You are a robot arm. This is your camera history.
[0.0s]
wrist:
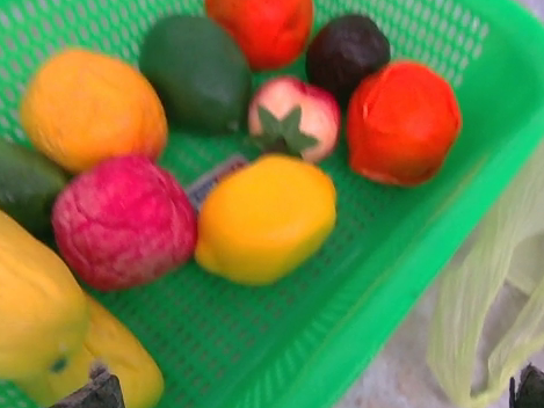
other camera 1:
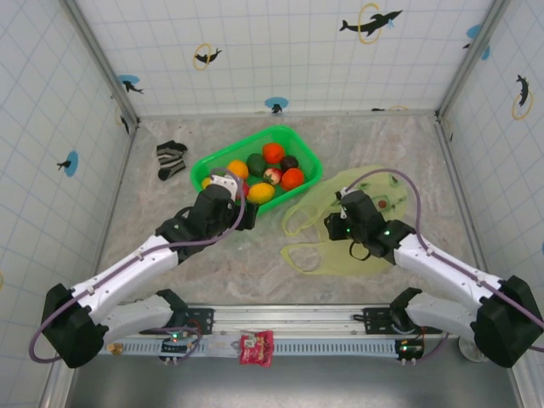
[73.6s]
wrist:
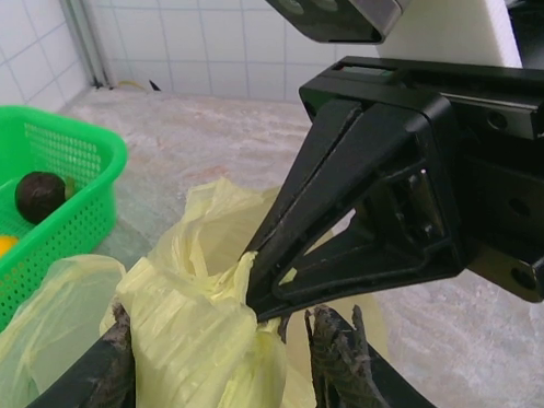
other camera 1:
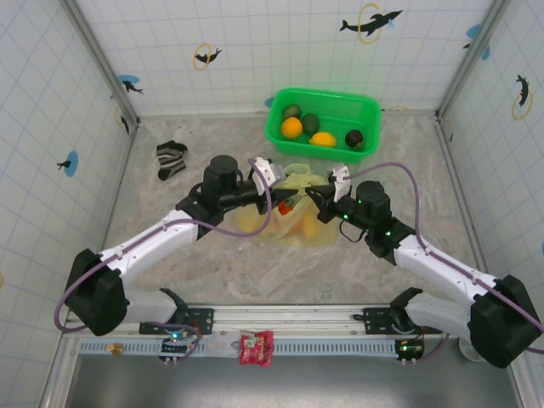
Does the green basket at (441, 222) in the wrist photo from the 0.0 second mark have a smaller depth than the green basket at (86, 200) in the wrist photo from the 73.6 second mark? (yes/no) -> yes
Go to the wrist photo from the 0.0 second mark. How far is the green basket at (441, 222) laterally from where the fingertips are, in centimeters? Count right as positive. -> 5.6
